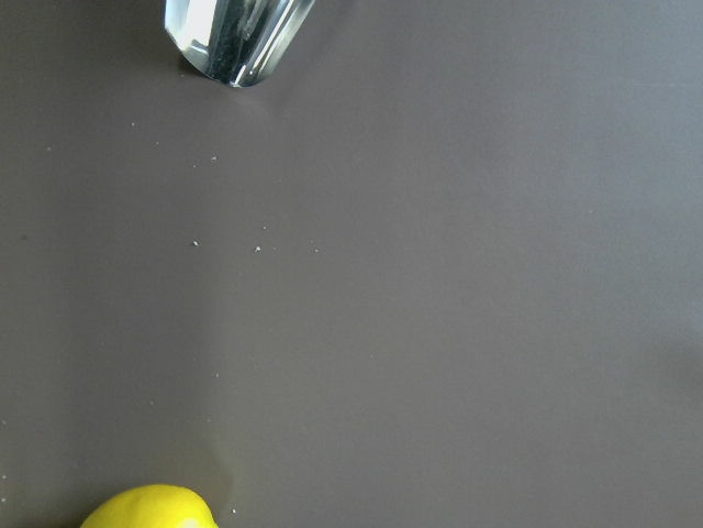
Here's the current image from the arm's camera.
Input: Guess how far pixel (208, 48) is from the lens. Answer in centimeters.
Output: About 30.4 cm.
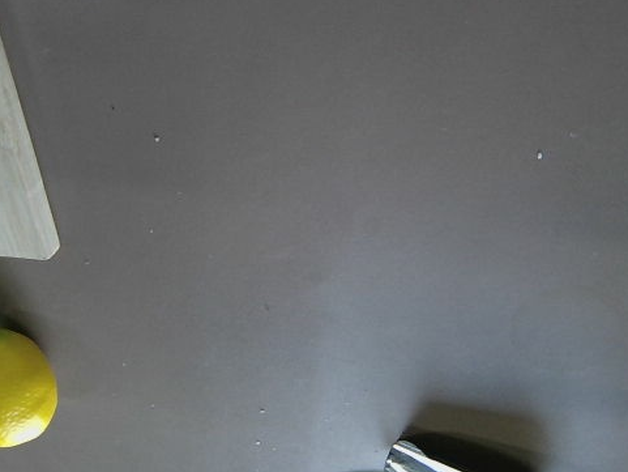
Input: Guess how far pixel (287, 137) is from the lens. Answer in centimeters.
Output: About 32.2 cm.
